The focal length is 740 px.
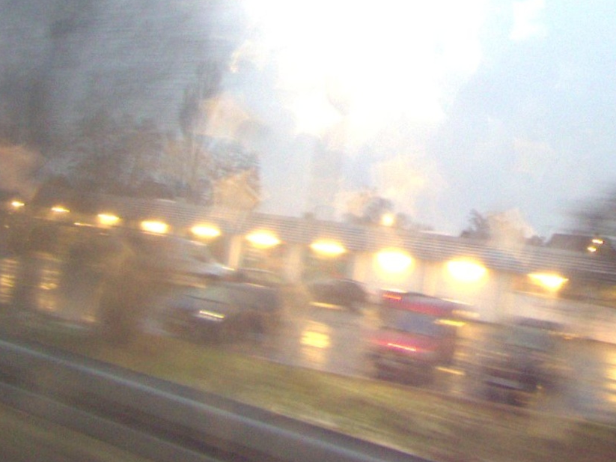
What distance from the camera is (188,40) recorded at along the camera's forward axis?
424 inches

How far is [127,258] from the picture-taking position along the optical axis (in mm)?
17863

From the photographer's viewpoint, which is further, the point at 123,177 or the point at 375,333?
the point at 375,333

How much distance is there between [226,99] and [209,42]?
0.86 meters

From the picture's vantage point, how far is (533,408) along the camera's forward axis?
48.6 feet

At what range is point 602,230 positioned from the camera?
48.4 ft

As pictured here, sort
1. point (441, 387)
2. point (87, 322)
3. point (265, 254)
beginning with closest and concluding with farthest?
1. point (441, 387)
2. point (87, 322)
3. point (265, 254)

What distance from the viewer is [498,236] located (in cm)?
4262

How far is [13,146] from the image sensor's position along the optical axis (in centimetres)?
961

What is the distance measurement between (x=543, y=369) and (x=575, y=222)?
10.0 ft

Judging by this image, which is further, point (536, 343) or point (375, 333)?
point (375, 333)

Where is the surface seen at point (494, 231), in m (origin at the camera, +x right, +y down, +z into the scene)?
(11.20, 0.04, 43.17)

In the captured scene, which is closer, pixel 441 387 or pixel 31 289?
pixel 31 289

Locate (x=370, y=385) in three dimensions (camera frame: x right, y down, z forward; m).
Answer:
(1.37, 3.23, 15.99)

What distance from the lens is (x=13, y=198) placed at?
10209 mm

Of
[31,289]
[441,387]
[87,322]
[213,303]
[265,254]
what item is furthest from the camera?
[265,254]

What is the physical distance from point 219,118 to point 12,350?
4087 millimetres

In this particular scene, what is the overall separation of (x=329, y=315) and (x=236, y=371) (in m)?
13.9

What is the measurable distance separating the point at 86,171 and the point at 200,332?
30.3 ft

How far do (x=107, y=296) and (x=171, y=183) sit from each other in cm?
823

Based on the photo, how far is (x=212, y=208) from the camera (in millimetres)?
54014

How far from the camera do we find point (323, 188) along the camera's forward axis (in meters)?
16.1

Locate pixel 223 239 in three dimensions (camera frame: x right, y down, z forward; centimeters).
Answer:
(-582, 61, 5416)
